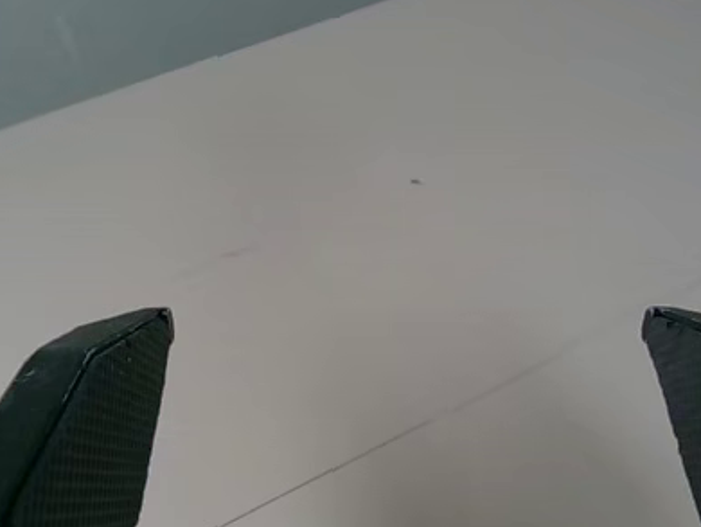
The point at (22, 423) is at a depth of 65 mm.
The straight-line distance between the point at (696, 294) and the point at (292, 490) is 201 mm.
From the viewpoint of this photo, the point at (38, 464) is 62 mm away.
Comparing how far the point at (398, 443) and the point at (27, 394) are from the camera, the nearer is the point at (27, 394).
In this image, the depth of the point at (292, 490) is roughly 278 mm.
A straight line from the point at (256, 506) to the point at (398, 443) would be 62 mm long.
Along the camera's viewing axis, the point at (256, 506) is 273 mm out.
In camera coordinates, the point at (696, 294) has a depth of 323 mm.
